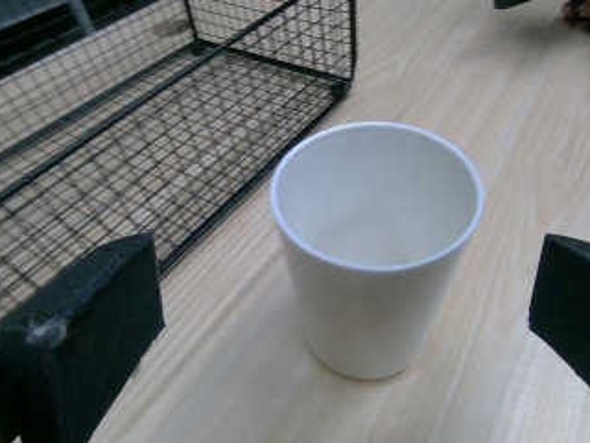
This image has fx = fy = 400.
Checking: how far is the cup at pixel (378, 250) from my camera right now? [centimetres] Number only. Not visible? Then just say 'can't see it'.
21.2
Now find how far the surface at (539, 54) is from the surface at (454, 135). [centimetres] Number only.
16.2
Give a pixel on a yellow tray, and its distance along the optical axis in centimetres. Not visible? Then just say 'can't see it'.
can't see it
